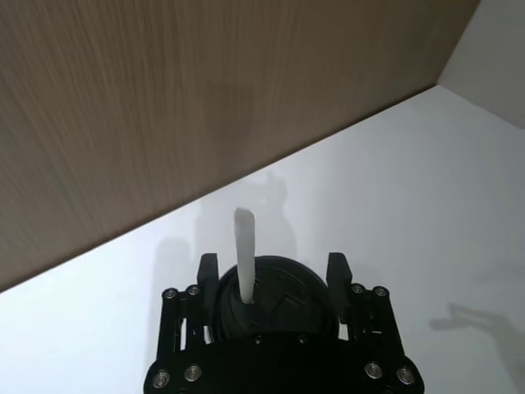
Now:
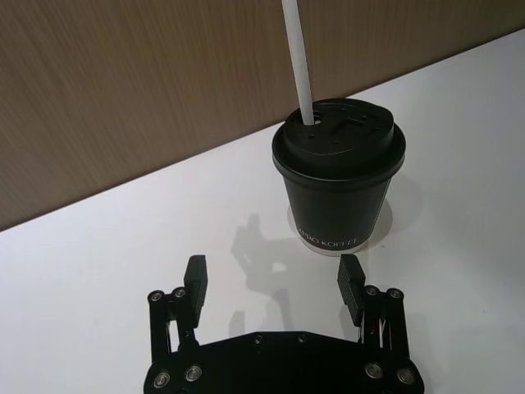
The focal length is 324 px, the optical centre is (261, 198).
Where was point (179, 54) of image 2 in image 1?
[91, 157]
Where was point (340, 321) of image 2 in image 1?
out of view
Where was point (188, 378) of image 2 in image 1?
on the gripper
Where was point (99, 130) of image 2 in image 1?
out of view
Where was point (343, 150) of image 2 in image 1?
hidden
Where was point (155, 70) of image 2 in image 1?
[60, 176]
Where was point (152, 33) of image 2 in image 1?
[55, 142]
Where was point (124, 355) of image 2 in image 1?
out of view
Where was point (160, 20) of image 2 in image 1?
[66, 128]
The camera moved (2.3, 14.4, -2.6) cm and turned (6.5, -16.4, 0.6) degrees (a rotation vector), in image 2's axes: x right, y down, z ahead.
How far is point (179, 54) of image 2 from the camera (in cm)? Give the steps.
In image 1: (91, 157)
Lens distortion: small
Without the rotation = (91, 157) rotated by (-6.5, 16.4, -0.6) degrees = (197, 198)
Shift in y = 198 − 54 = 144 px
Pixels from centre = 198 − 198 = 0 px
Depth = (focal length × move down − pixels from centre × move ahead) ÷ shift = (324 × 14.4 − 0 × (-2.6)) ÷ 144 = (4665.6 − 0) ÷ 144 = 4665.6 ÷ 144 = 32.4 cm
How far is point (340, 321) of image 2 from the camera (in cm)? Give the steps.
In image 1: out of view, so can't triangulate
Depth by eye ≈ 23.2 cm
